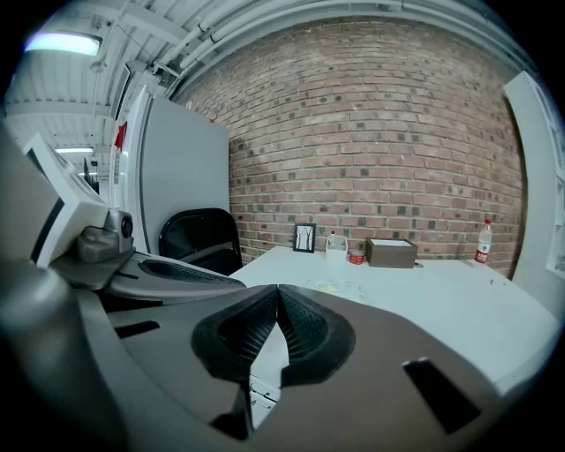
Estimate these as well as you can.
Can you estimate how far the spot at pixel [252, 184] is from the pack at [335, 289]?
71.3 centimeters
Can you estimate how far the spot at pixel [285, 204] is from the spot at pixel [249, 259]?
47.1 centimeters
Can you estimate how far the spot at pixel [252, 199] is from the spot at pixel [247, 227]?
18.4 centimeters
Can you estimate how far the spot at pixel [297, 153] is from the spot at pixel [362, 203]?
41.4 centimeters
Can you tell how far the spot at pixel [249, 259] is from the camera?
89.9 centimeters
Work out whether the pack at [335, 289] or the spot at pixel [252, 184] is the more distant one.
the spot at pixel [252, 184]
